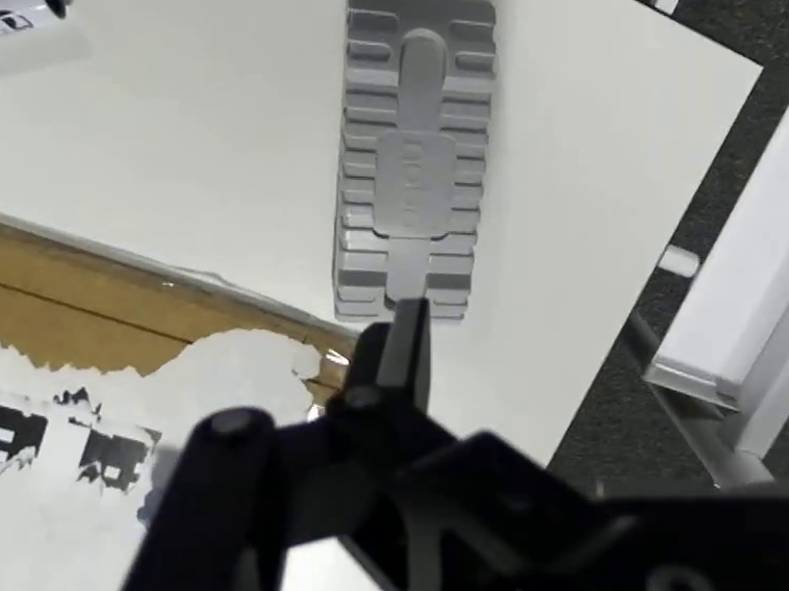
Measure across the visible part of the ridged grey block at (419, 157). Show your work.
Actual size ≈ 5.3 cm
Edge pixels: (341, 153), (484, 161)
Apparent size = √((484 - 341)² + (161 - 153)²) = 143 px
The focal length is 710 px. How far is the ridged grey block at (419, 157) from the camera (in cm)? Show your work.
Depth = focal length · actual size / apparent size = 710 · 5.3 / 143 = 26.3 cm
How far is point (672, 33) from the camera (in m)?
0.321
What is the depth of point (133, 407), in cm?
33.7
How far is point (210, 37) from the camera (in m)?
0.290
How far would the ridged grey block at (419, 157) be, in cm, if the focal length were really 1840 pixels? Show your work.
Depth = focal length · actual size / apparent size = 1840 · 5.3 / 143 = 68.2 cm
